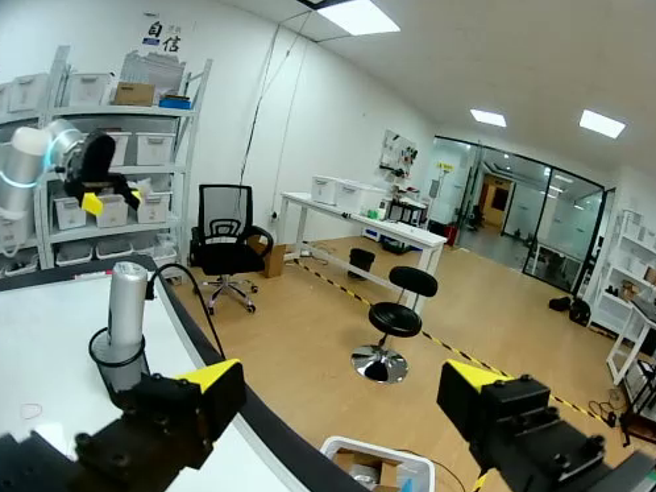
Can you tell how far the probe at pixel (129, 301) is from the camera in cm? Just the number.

27

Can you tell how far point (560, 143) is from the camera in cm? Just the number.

341

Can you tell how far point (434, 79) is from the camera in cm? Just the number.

323

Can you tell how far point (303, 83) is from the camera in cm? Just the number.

281

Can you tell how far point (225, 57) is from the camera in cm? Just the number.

207

